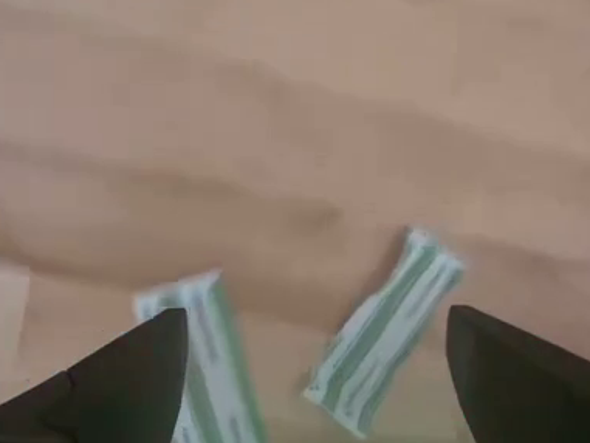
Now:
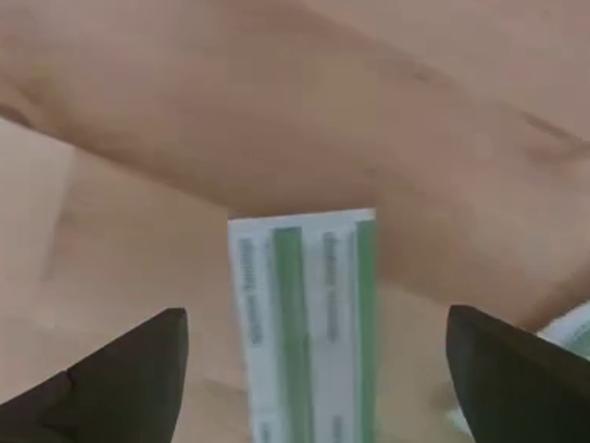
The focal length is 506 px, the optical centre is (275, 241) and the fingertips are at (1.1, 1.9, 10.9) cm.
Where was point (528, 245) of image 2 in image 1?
[320, 273]
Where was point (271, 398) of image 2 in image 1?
[184, 409]
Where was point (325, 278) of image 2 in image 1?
[200, 319]
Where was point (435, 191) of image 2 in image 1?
[254, 253]
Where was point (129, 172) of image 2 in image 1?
[63, 279]
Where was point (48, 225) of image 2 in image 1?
[17, 320]
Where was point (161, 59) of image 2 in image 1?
[76, 211]
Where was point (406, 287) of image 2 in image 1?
[252, 314]
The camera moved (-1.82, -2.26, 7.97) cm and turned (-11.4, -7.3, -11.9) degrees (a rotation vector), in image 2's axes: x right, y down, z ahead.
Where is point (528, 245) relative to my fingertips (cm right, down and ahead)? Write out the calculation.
In image 1: (320, 273)
Lens distortion: small
Corrected for the turn = (320, 273) rotated by (11.4, 7.3, 11.9) degrees = (389, 188)
Disparity in x = 389 - 528 = -139 px
Pixels from centre = 389 - 275 = 114 px
Depth = (focal length × move right - pixels from centre × move ahead) / disparity = (506 × (-1.82) - 114 × 7.97) / (-139) = (-920.92 - 908.58) / (-139) = -1829.5 / (-139) = 13.2 cm
Right of the camera = (x - centre x) × depth / focal length = (528 - 275) × 13.2 / 506 = 6.6 cm
Down from the camera = (y - centre y) × depth / focal length = (245 - 241) × 13.2 / 506 = 0.1 cm
Offset = (right, down, depth) - fingertips = (6.6, 0.1, 13.2) - (1.1, 1.9, 10.9) = (5.5, -1.8, 2.3) cm
Between the fingers? no
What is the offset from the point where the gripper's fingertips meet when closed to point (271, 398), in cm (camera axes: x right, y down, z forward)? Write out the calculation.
In image 1: (184, 409)
Lens distortion: small
Corrected for the turn = (184, 409) rotated by (11.4, 7.3, 11.9) degrees = (231, 287)
Disparity in y = 287 - 398 = -111 px
Pixels from centre = 287 - 241 = 46 px
Depth = (focal length × move down - pixels from centre × move ahead) / disparity = (506 × (-2.26) - 46 × 7.97) / (-111) = (-1143.56 - 366.62) / (-111) = -1510.18 / (-111) = 13.6 cm
Right of the camera = (x - centre x) × depth / focal length = (271 - 275) × 13.6 / 506 = -0.1 cm
Down from the camera = (y - centre y) × depth / focal length = (398 - 241) × 13.6 / 506 = 4.2 cm
Offset = (right, down, depth) - fingertips = (-0.1, 4.2, 13.6) - (1.1, 1.9, 10.9) = (-1.2, 2.3, 2.7) cm
Between the fingers? no
